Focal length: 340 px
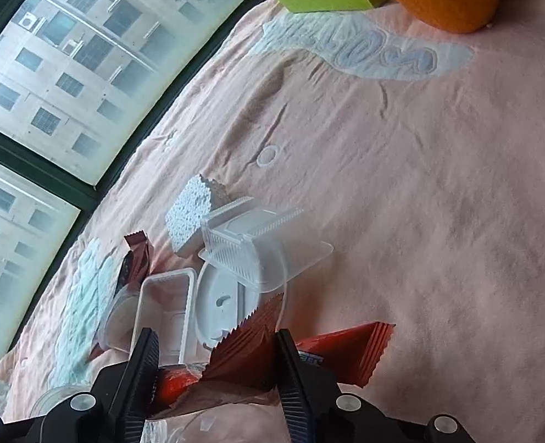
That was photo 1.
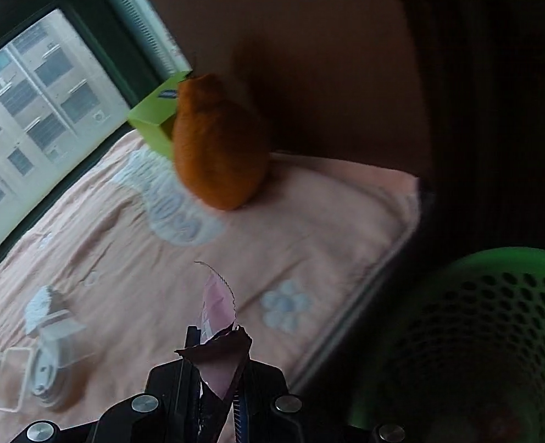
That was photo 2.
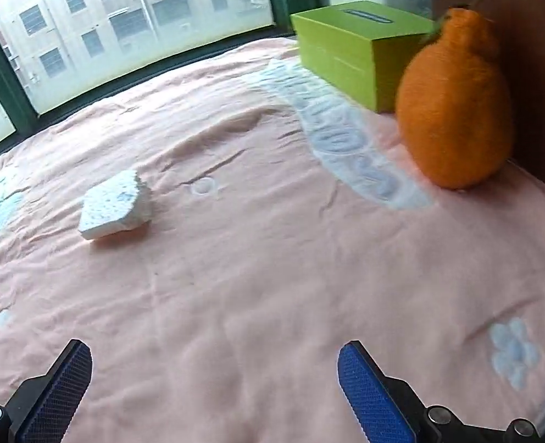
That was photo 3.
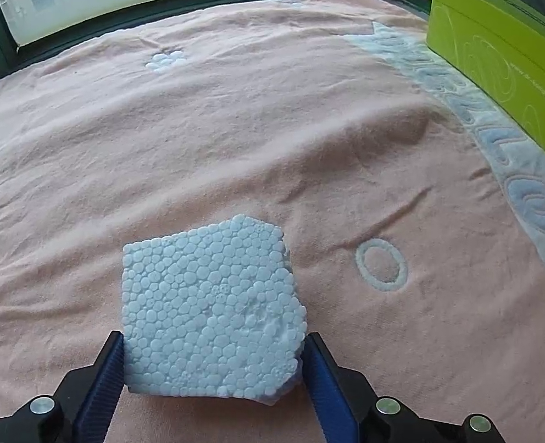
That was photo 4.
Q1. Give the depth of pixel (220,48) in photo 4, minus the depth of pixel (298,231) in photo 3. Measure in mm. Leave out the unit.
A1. 44

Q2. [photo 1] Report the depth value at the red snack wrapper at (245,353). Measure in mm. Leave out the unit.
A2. 96

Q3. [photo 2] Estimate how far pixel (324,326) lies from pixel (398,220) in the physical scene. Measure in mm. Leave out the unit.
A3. 108

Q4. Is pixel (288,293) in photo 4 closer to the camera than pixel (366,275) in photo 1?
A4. Yes

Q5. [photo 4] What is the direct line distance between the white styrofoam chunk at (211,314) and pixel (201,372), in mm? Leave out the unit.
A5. 20

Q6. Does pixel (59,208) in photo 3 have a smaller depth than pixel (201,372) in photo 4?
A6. No

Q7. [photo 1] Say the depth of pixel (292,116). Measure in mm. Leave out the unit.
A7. 313

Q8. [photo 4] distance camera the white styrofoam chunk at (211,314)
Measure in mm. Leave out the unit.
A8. 106

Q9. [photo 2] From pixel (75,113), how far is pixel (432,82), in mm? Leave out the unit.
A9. 803

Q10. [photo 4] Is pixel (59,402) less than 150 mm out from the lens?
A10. Yes

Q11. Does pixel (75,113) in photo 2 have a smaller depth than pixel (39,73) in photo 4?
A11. No

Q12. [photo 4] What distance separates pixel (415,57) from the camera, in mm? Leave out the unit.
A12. 304

